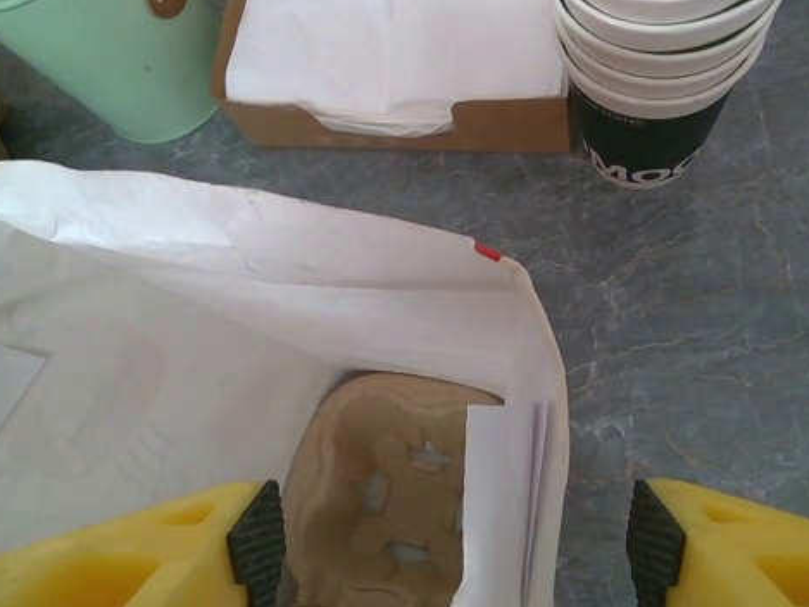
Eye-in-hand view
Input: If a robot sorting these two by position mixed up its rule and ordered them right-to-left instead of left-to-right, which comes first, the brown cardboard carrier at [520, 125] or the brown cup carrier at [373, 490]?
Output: the brown cardboard carrier
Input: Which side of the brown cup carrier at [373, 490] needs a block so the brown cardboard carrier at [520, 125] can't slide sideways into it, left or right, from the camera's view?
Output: right
